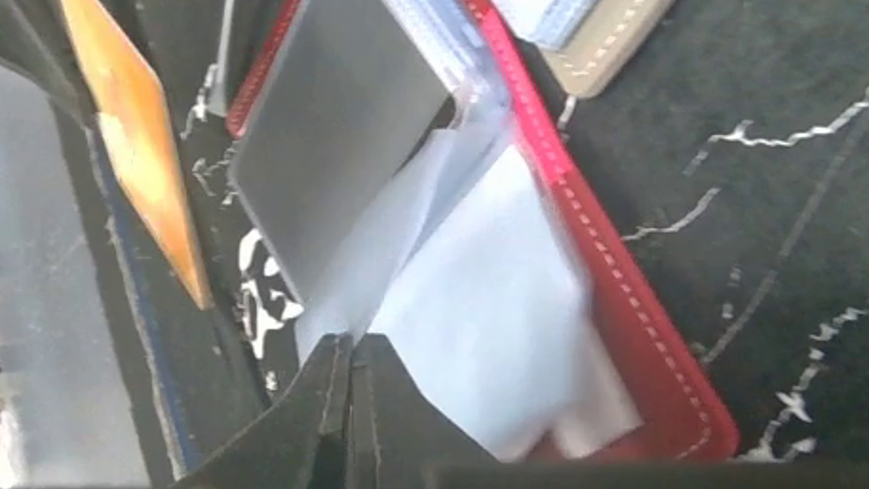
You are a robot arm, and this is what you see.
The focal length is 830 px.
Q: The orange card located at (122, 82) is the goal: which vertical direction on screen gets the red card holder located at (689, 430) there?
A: up
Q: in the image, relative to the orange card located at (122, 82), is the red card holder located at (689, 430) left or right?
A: right
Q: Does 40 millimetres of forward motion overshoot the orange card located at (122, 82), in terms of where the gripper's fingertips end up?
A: no
